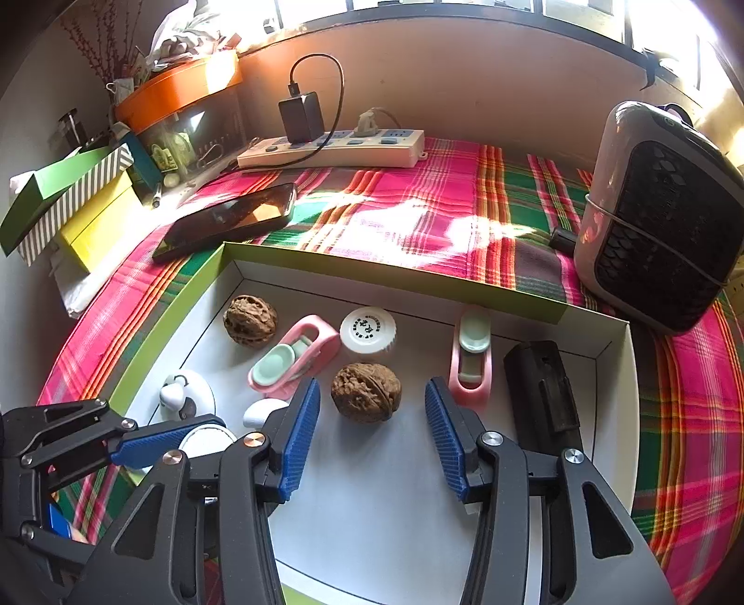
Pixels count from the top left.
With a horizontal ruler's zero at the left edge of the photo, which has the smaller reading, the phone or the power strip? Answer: the phone
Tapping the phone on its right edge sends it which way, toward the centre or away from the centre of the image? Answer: away from the centre
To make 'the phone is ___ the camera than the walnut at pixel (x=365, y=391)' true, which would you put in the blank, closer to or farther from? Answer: farther from
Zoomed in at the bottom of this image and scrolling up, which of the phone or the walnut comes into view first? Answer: the walnut
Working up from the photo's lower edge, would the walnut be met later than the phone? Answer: no
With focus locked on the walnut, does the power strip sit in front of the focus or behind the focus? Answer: behind the focus
